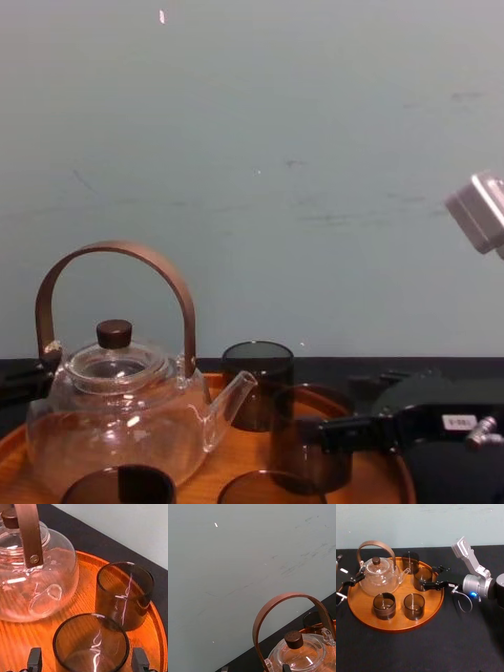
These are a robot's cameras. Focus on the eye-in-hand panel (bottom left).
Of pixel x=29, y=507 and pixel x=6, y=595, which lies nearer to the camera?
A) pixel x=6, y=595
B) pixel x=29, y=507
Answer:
B
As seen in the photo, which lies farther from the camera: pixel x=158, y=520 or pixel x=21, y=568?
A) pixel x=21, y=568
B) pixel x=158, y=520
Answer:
B
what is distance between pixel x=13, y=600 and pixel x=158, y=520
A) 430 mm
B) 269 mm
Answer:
B
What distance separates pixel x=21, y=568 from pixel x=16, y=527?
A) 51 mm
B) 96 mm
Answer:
A
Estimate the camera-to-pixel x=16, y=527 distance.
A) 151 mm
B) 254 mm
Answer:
B
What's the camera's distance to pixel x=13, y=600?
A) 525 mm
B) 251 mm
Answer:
B
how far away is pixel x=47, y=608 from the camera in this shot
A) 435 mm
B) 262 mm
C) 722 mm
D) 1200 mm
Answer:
B
